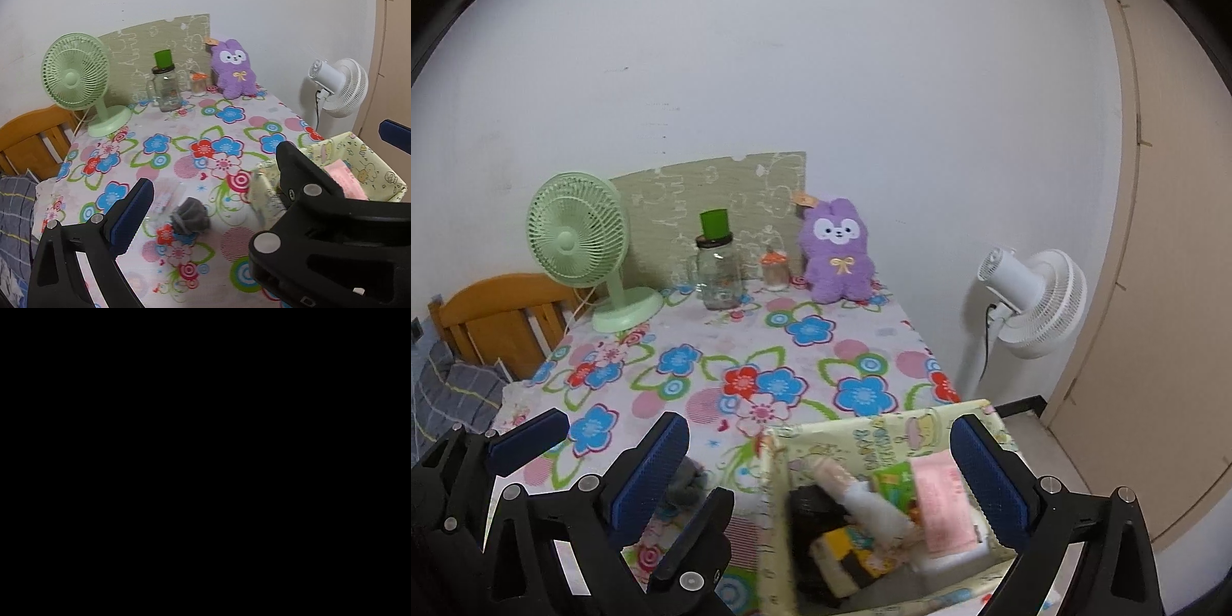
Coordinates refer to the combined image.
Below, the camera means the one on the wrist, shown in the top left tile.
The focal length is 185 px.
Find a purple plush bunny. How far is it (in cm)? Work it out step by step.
Position in the image: (234, 70)
Opposite edges: (217, 74), (250, 64)
Span in pixels = √((250 - 217)² + (74 - 64)²) = 34 px
True span ≈ 11.6 cm
Distance = focal length · true span / span in pixels = 185 · 11.6 / 34 = 63.1 cm
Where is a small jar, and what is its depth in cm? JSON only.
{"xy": [199, 84], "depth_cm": 60.5}
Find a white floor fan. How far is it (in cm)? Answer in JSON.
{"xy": [340, 90], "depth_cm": 67.3}
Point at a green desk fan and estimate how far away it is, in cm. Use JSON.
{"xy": [78, 78], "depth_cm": 32.7}
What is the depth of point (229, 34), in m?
0.62
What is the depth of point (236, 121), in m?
0.49
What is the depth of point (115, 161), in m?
0.38
